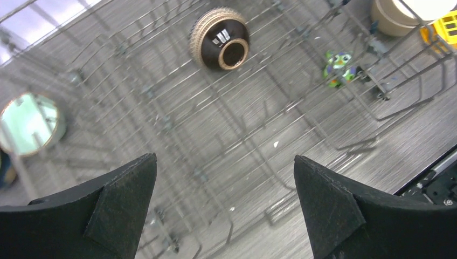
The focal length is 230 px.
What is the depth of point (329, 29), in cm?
47.4
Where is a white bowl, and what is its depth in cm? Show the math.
Position in the image: (24, 122)
Endpoints: (16, 99), (40, 148)
Size in pixels = √((40 − 16)² + (148 − 99)²) = 55 px
True size ≈ 10.7 cm
Distance = focal length × true size / size in pixels = 230 × 10.7 / 55 = 44.7 cm
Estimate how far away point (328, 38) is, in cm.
47.1
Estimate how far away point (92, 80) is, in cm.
49.5
